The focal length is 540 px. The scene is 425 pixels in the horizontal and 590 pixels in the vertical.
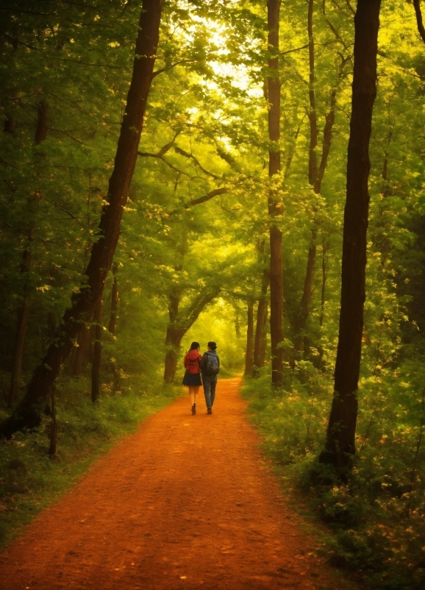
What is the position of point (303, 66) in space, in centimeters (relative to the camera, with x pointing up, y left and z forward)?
(924, -368, 2188)

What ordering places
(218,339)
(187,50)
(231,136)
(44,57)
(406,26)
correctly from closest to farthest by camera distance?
1. (44,57)
2. (187,50)
3. (231,136)
4. (406,26)
5. (218,339)

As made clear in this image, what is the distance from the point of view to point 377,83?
17689 millimetres

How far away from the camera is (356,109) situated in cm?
834

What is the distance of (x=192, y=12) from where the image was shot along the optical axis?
11445mm

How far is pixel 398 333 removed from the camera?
49.7 ft

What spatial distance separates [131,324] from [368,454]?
54.5 ft

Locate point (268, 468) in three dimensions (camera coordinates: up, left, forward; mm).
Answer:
(-3099, -993, 9661)

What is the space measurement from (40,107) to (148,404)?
35.9 ft

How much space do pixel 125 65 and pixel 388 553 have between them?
32.3 feet

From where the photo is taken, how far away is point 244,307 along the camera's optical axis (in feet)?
119

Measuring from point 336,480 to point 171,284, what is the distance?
1451cm

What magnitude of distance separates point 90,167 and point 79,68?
1.88 metres

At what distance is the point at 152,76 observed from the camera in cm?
1133

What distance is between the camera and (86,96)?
11924 mm

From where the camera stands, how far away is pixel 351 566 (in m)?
5.31

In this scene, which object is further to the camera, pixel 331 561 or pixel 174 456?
pixel 174 456

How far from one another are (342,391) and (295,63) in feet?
55.7

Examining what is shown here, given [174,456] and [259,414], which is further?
[259,414]

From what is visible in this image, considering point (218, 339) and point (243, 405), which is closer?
point (243, 405)

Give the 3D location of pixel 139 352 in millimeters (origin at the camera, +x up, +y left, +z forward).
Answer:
(-2355, 3022, 22305)

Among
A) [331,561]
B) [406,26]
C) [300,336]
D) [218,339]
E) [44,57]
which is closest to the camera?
[331,561]

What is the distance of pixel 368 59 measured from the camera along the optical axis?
828 cm
